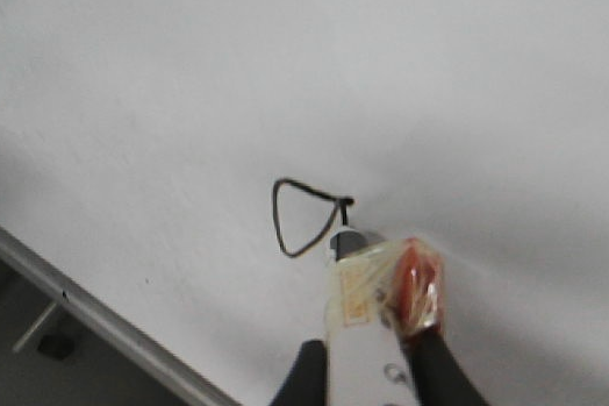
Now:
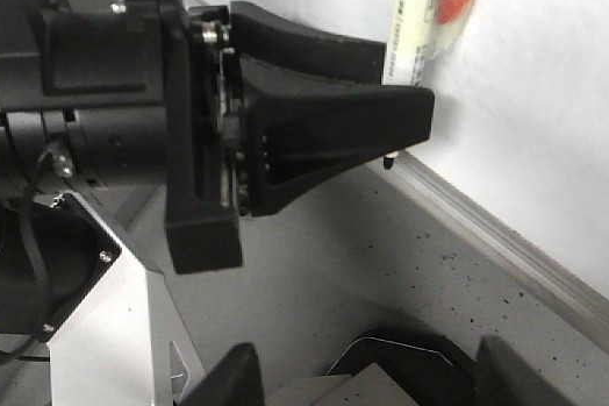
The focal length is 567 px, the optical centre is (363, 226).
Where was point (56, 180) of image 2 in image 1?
moved
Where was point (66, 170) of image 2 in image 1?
moved
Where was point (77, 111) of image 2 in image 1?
moved
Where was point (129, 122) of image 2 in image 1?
moved
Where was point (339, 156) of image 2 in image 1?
moved
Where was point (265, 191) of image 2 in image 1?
moved
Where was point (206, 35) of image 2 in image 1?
out of view
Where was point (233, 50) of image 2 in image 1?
out of view
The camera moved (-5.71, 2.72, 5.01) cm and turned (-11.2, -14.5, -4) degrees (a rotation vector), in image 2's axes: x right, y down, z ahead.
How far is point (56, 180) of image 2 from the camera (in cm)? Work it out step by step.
In image 1: it moved, so can't triangulate
Estimated depth ≈ 18.9 cm
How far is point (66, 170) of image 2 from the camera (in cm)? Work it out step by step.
In image 1: it moved, so can't triangulate
Estimated depth ≈ 18.3 cm
